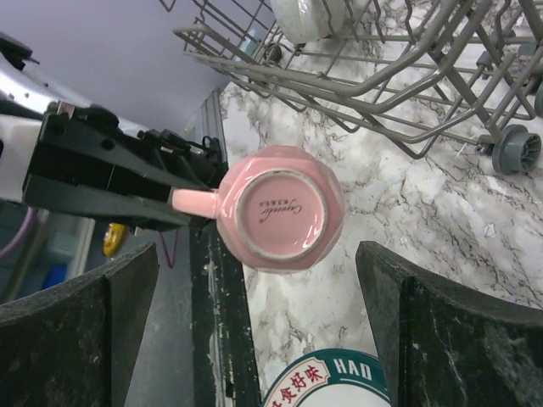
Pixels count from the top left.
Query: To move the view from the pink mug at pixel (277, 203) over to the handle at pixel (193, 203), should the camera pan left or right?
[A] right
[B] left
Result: [B] left
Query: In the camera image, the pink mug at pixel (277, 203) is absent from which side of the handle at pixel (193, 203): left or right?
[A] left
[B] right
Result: [A] left
